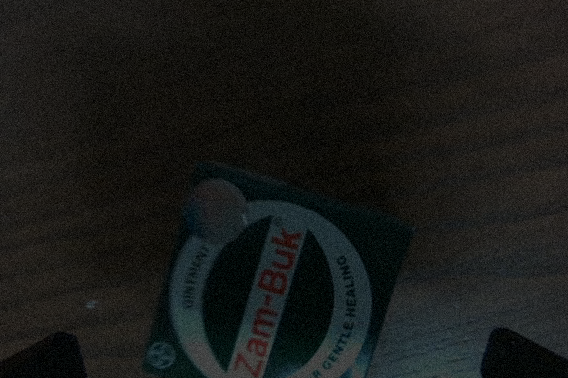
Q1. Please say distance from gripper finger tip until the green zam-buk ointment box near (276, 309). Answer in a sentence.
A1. The gap between the jaw tips and the green zam-buk ointment box near (276, 309) is about 2.0 cm.

